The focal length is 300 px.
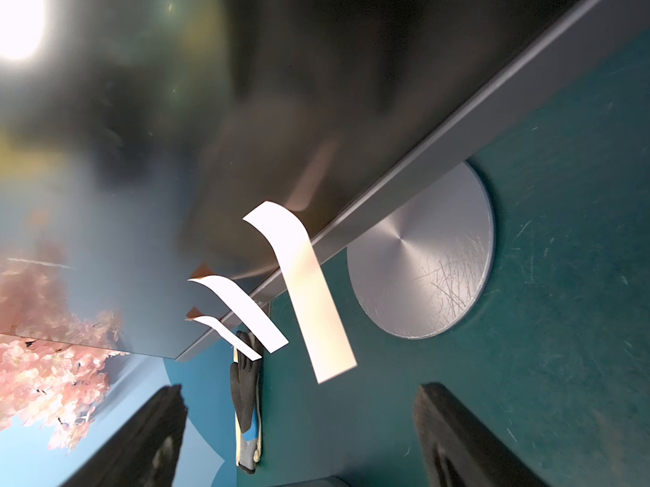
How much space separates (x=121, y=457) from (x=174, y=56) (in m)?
0.095

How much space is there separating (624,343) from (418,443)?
0.195 meters

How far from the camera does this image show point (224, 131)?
0.330 feet

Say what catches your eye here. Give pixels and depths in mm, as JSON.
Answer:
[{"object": "glove", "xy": [247, 409], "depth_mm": 649}]

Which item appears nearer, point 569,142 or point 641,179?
point 641,179

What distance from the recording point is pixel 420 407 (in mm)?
93

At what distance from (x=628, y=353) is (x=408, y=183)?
0.198 meters

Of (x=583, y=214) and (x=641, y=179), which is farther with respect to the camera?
(x=583, y=214)

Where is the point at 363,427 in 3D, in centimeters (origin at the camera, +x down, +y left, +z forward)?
(21.1, -4.5, 39.0)

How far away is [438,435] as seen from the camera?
0.082 m

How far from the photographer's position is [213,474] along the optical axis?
0.743 meters

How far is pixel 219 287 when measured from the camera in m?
0.198

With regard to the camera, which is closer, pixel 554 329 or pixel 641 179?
pixel 641 179

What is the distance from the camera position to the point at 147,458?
7.8cm

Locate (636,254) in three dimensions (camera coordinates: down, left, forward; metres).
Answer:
(0.006, -0.194, 0.212)

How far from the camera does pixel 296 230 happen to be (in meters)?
0.134

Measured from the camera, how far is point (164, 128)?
97mm

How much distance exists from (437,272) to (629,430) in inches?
5.94
